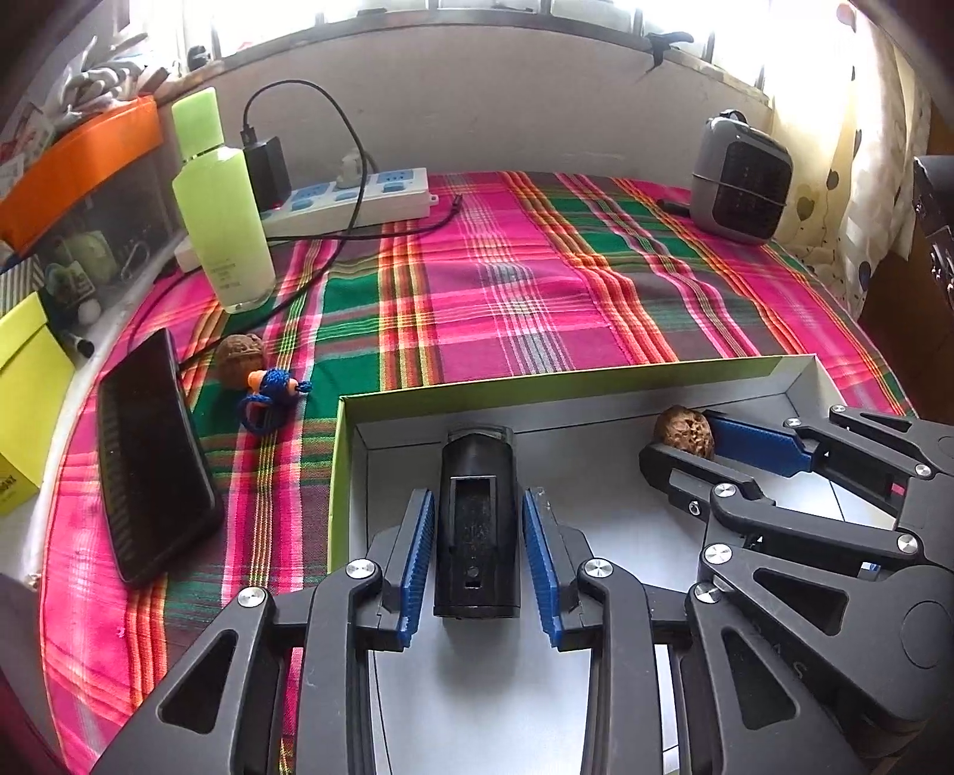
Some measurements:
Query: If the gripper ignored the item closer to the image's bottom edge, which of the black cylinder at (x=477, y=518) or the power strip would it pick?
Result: The power strip
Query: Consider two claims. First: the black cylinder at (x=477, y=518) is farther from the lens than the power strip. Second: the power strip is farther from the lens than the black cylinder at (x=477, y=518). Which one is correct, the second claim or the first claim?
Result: The second claim
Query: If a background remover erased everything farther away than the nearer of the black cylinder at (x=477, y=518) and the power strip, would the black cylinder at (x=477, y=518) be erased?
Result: No
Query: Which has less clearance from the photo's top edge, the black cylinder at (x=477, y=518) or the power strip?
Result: The power strip
